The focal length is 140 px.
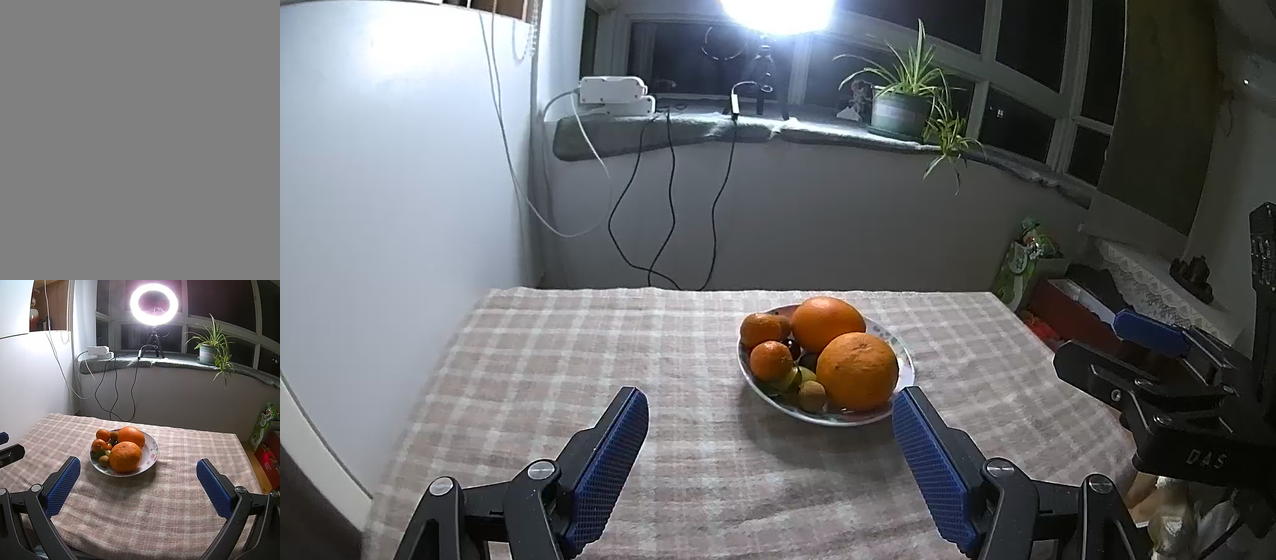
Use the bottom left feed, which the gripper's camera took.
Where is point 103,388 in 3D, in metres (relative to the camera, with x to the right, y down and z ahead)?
(-0.203, -0.179, 0.763)

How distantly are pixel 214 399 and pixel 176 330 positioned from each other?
936mm

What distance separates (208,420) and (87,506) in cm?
75.0

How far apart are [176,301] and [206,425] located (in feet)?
2.45

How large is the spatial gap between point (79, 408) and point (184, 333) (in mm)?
1189

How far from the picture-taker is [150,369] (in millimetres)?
676

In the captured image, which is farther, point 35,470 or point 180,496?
point 35,470

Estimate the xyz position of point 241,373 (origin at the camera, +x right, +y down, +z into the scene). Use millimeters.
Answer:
(548, -249, 585)

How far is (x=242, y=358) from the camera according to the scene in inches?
45.23

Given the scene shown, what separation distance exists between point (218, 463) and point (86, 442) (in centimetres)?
40.2

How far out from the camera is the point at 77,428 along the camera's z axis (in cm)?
48.4

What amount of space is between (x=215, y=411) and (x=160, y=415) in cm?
32.6

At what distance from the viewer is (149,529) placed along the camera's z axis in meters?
0.20

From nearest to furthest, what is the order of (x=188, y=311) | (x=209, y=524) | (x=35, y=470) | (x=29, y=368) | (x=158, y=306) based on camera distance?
1. (x=209, y=524)
2. (x=35, y=470)
3. (x=29, y=368)
4. (x=158, y=306)
5. (x=188, y=311)

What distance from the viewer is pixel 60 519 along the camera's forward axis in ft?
0.64

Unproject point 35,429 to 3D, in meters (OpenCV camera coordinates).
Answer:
(-0.429, 0.038, 0.461)

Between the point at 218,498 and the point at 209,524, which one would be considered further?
the point at 209,524

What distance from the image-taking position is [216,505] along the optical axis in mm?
69

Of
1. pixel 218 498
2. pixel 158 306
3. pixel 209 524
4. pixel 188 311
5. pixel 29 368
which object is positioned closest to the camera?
pixel 218 498

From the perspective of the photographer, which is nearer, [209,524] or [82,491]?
[209,524]

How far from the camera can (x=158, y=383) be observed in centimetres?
70.6

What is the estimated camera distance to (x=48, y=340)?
48.5 centimetres

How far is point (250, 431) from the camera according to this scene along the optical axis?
73.8 cm
